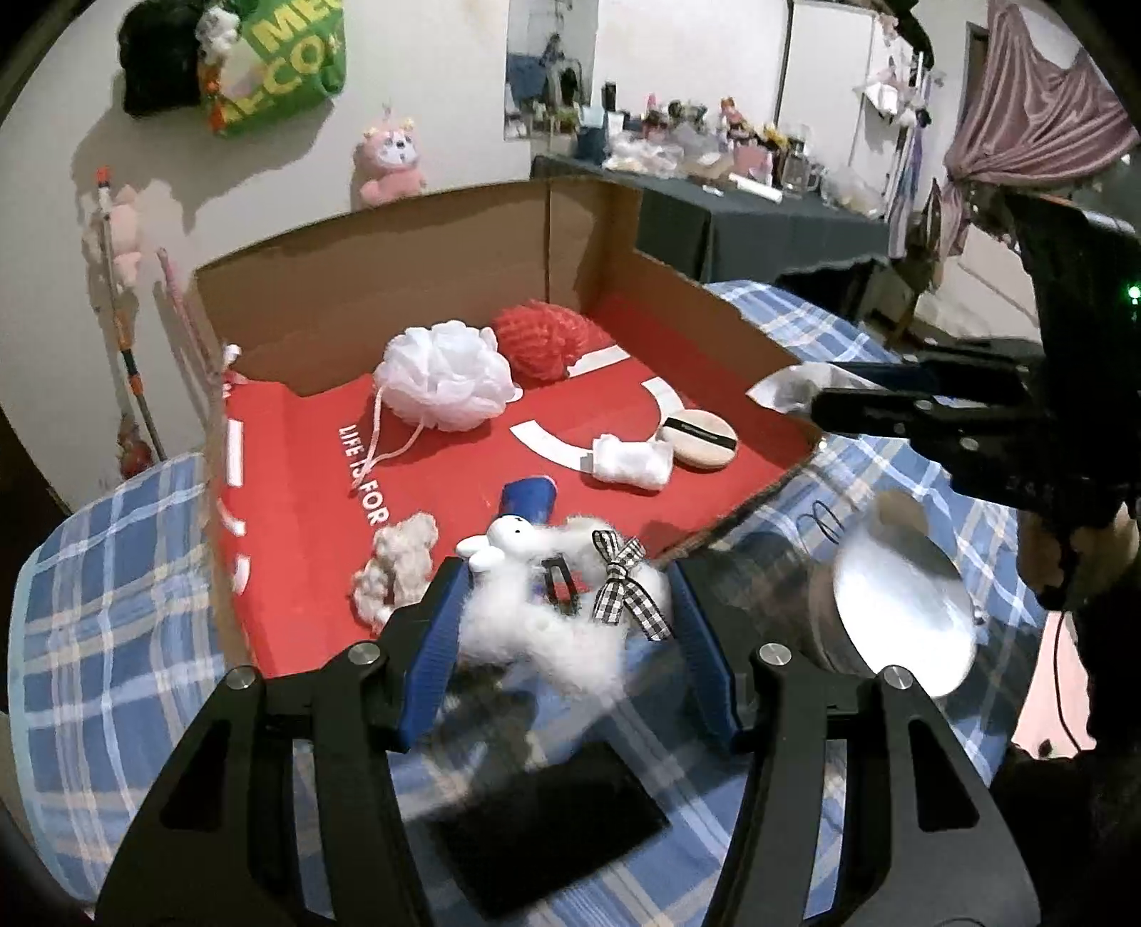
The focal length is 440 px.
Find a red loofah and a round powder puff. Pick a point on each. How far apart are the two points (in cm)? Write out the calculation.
Red loofah: pixel (546, 339), depth ≈ 31.3 cm
Round powder puff: pixel (696, 439), depth ≈ 29.2 cm
Offset across the image ≈ 12.7 cm
Depth offset = 31.3 - 29.2 = 2.1 cm
Total distance = √(offset across the image² + depth offset²) = √(12.7² + 2.1²) = 12.9 cm
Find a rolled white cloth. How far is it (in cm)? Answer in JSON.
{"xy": [632, 464], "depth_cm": 26.5}
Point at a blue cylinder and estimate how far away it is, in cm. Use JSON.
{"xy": [528, 500], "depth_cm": 23.9}
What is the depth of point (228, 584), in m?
0.145
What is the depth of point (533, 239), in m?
0.344
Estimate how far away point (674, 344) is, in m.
0.361
